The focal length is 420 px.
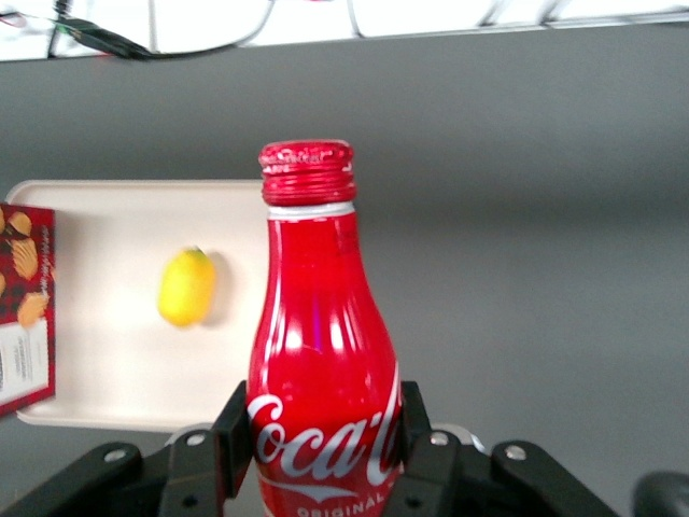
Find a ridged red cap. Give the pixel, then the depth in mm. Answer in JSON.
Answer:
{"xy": [307, 172], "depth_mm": 112}

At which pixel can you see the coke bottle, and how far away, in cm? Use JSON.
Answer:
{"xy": [320, 373], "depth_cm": 11.4}

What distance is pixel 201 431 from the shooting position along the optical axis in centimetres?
11.1

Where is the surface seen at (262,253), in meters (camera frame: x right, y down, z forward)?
(-0.093, -0.006, 0.442)

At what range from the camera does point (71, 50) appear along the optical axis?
456 millimetres

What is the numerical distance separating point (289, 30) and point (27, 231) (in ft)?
1.117

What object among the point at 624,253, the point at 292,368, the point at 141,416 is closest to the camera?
the point at 292,368

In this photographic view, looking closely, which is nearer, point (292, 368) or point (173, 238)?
point (292, 368)

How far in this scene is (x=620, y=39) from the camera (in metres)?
0.415

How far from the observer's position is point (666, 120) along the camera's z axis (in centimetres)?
41.2

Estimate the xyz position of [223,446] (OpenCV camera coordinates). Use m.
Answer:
(-0.034, 0.051, 0.112)

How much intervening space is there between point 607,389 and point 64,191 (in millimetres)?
615

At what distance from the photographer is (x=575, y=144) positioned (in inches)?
16.46

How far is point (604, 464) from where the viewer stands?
414 millimetres

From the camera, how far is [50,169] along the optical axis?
18.06 inches

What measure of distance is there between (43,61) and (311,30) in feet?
0.993

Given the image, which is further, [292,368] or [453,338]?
[453,338]

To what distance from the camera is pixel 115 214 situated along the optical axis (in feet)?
1.486

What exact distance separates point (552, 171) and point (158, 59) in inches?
17.17
